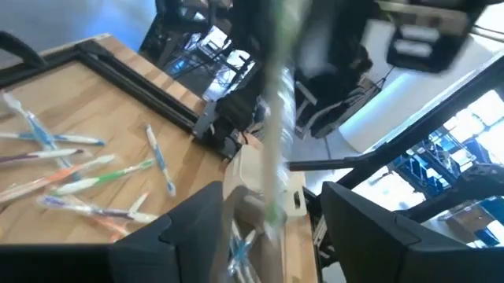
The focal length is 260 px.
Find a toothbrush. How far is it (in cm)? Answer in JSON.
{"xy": [72, 188], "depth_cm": 38.1}
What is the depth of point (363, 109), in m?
4.526
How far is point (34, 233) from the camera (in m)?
0.318
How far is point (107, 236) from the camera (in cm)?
37.0
